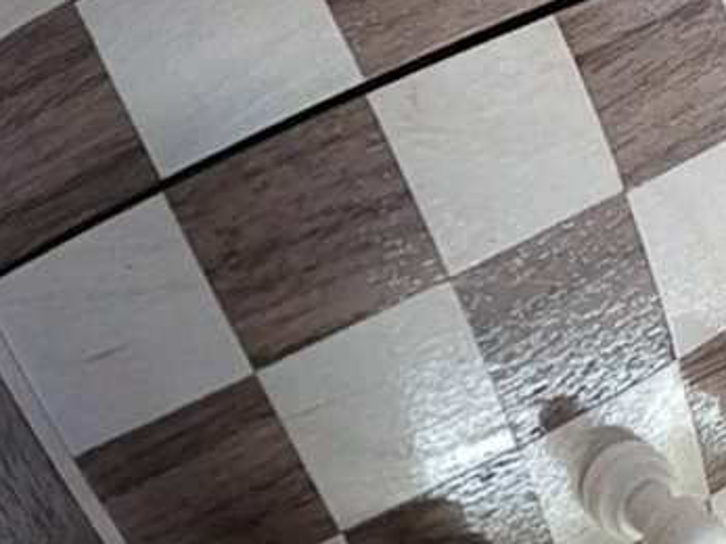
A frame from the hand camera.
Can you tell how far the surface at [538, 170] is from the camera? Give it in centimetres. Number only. 10.2
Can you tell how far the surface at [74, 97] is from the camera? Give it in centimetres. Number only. 9.0
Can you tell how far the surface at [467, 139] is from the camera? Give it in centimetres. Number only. 9.9
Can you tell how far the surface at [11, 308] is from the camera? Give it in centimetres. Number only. 9.3
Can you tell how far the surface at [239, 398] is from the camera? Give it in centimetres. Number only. 10.0
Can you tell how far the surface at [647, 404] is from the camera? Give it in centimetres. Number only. 11.1
